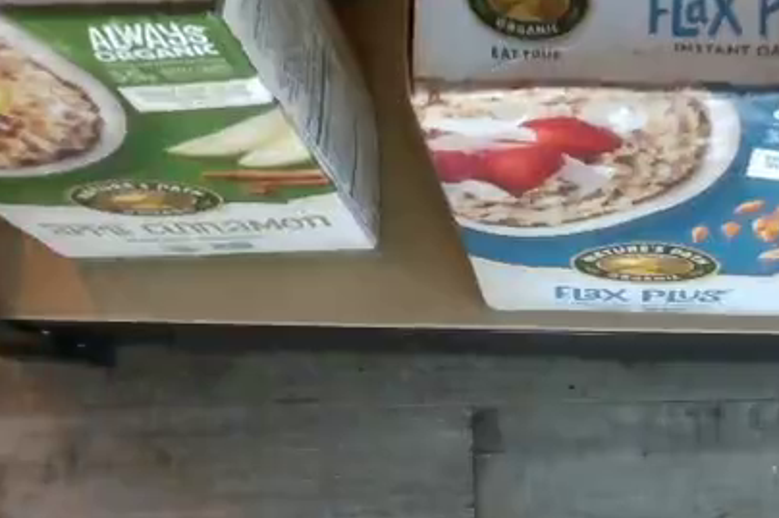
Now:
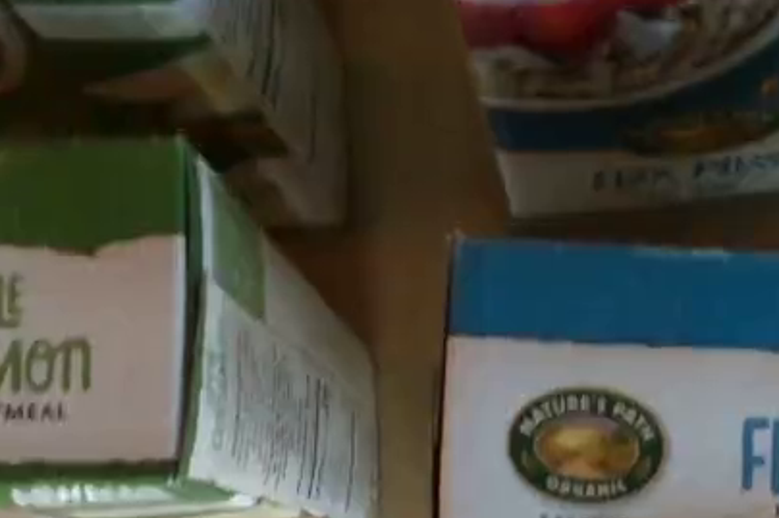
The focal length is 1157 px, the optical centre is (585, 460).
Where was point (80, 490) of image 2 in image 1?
[140, 26]
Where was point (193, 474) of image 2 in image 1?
[226, 18]
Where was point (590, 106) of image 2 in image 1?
out of view
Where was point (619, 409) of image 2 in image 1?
out of view
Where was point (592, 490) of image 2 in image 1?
[532, 29]
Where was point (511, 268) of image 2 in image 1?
out of view
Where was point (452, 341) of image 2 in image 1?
out of view
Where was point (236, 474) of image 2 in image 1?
[258, 55]
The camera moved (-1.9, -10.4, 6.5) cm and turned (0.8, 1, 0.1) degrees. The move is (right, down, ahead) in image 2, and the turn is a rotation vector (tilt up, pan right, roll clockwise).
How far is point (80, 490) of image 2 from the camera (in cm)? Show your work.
In image 1: (140, 26)
Lens distortion: small
With the camera's turn undone = (140, 26) rotated by (-0.8, -1, -0.1) degrees = (118, 42)
Parallax in y = 42 - 490 = -448 px
Pixels from centre = 42 - 460 = -418 px
Depth = (focal length × move down - pixels from centre × move ahead) / parallax = (1157 × (-10.4) - (-418) × 6.5) / (-448) = (-12032.8 - (-2717)) / (-448) = -9315.8 / (-448) = 20.8 cm
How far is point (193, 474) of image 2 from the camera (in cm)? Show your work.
In image 1: (226, 18)
Lens distortion: small
With the camera's turn undone = (226, 18) rotated by (-0.8, -1, -0.1) degrees = (205, 35)
Parallax in y = 35 - 474 = -439 px
Pixels from centre = 35 - 460 = -425 px
Depth = (focal length × move down - pixels from centre × move ahead) / parallax = (1157 × (-10.4) - (-425) × 6.5) / (-439) = (-12032.8 - (-2762.5)) / (-439) = -9270.3 / (-439) = 21.1 cm
